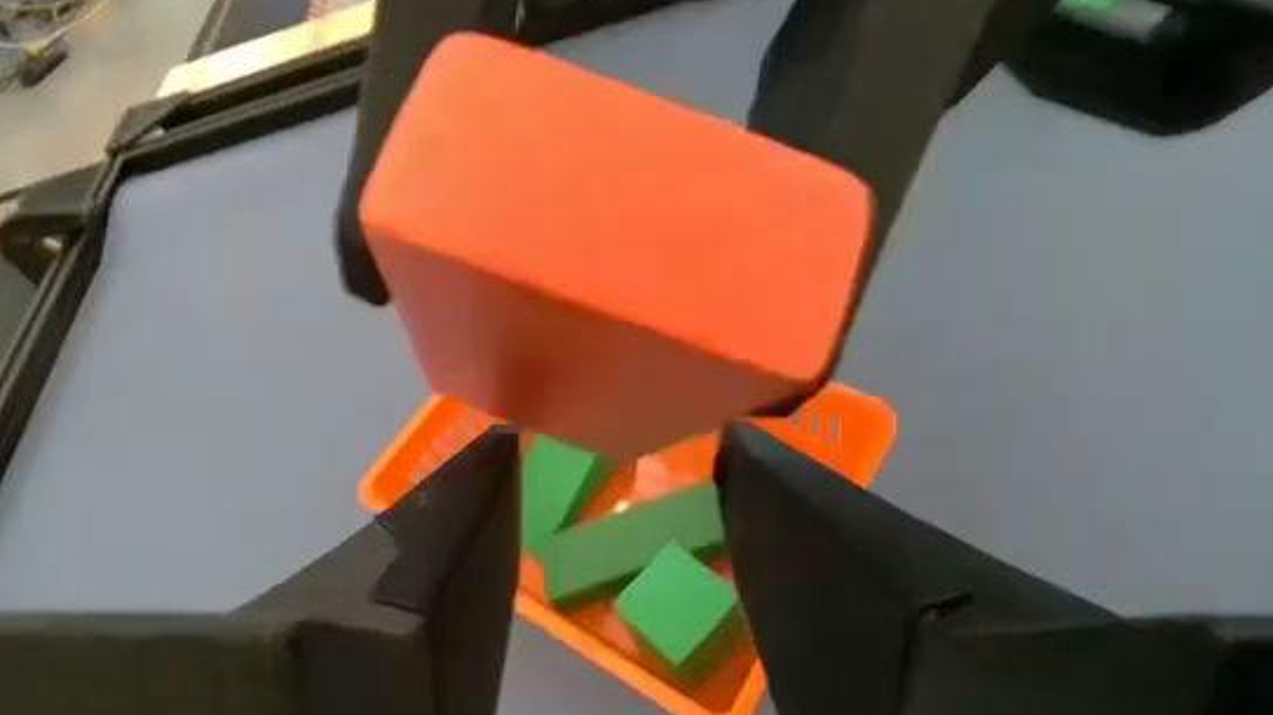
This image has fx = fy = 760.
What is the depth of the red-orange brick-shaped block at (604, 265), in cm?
5.3
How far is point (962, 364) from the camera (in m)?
0.302
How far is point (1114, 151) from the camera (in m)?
0.346
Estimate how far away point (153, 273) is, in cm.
50.5
